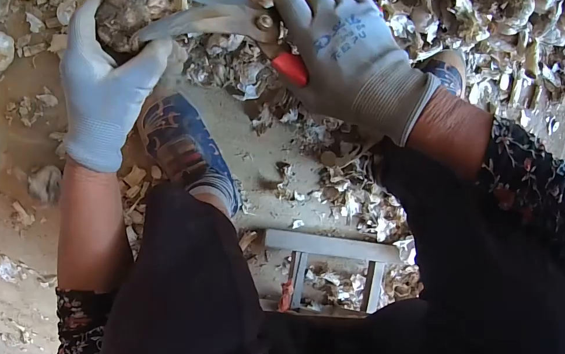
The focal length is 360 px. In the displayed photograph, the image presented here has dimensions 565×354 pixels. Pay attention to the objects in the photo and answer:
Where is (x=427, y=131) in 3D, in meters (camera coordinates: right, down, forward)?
(0.110, -0.035, 0.254)

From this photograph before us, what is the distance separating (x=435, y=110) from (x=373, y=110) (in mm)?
48

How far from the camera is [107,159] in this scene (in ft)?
0.873

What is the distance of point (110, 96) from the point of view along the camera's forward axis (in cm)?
24.0

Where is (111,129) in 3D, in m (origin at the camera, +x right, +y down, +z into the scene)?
(-0.130, -0.039, 0.253)

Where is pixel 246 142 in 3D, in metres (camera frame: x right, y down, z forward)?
(-0.051, -0.049, 0.512)

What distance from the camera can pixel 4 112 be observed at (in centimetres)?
42.7

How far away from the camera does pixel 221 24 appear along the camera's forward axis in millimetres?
254

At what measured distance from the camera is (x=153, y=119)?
44.3cm

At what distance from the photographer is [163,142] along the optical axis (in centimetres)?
45.3

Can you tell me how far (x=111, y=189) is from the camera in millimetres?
278

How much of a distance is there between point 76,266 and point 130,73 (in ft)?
0.563

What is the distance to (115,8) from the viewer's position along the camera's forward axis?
0.765 feet

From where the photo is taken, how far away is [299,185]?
55.7 cm
